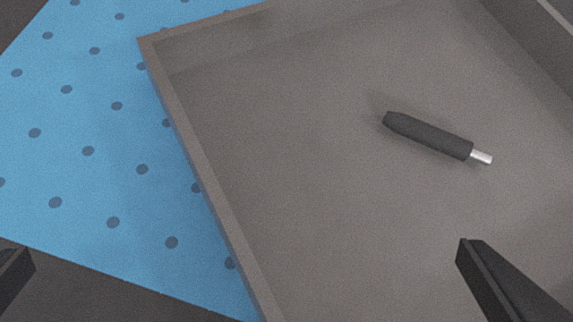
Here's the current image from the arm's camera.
Where does the spot at pixel (532, 258) sit laterally compared with the fingertips? Round it.
=> Right: 11 centimeters
Lateral shift needed to align the end effector with the tray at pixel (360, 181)? Round it.
=> Right: 4 centimeters
tool tip to the plug, distance please
Round it.
=> 12 centimeters
does the gripper need to shift left to line up with the spot at pixel (531, 131)
Answer yes or no.
=> No
how far from the spot at pixel (530, 0) are the gripper tips right now
Round it.
=> 21 centimeters
From what the wrist cam shows, up or down to be dead-on the spot at pixel (532, 258)?
=> Down
